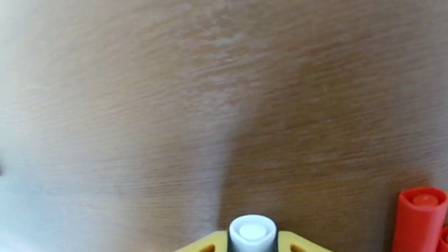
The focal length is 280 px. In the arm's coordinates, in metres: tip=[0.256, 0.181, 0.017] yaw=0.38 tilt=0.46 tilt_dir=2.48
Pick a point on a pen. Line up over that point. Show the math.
Pen: at (252, 233)
Spot straight below the gripper: (266, 237)
Gap right in the image: about -0.002 m
Gap up in the image: about 0.009 m
Image right, in the arm's axes = (cos(yaw), sin(yaw)) = (cos(0.38), sin(0.38)) = (0.929, 0.371)
Image up, in the arm's axes = (-sin(yaw), cos(yaw)) = (-0.371, 0.929)
Move = gap right * image right + gap up * image up = -0.002 * (0.929, 0.371) + 0.009 * (-0.371, 0.929) = (-0.005, 0.008) m
Goal = tip + move = (0.256, 0.181) + (-0.005, 0.008) = (0.251, 0.189) m
Length of the move = sqrt((-0.005)^2 + 0.008^2) = 0.009 m
Lined up before moving (within 0.02 m)? 0.009 < 0.02, so yes
